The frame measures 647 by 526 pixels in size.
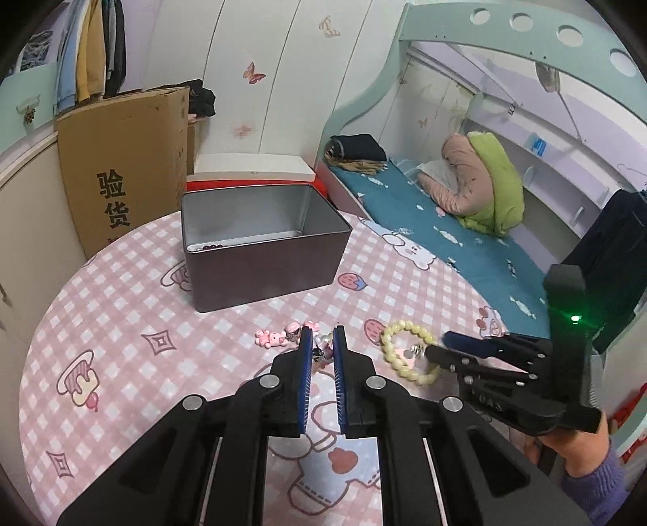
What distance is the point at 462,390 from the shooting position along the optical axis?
144mm

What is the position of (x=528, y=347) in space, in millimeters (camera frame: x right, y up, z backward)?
(187, -70, -166)

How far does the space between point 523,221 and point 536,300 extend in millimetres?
717

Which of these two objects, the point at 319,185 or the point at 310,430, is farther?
the point at 319,185

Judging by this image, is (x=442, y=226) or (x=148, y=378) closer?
(x=148, y=378)

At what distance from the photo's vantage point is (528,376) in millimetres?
129

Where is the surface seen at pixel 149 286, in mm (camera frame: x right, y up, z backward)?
(-170, -14, -199)

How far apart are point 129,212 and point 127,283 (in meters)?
0.699

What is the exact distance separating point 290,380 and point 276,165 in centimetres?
137.8

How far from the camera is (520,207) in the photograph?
115.1cm

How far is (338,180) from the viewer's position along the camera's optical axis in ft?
4.266

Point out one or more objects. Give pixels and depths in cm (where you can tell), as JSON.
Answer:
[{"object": "small pink-and-silver charm", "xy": [322, 351]}, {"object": "open grey metal rectangular box", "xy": [259, 239]}, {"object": "pink checked cartoon tablecloth", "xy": [121, 324], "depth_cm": 16.2}]

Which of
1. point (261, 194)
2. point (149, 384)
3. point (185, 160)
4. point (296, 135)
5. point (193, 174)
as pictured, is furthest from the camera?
point (296, 135)

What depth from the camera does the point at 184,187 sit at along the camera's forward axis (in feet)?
2.966

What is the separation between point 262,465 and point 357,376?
4.6 centimetres

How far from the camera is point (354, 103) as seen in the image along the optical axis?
1.303 metres

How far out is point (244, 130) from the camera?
1249 mm

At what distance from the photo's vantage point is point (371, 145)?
4.425 feet
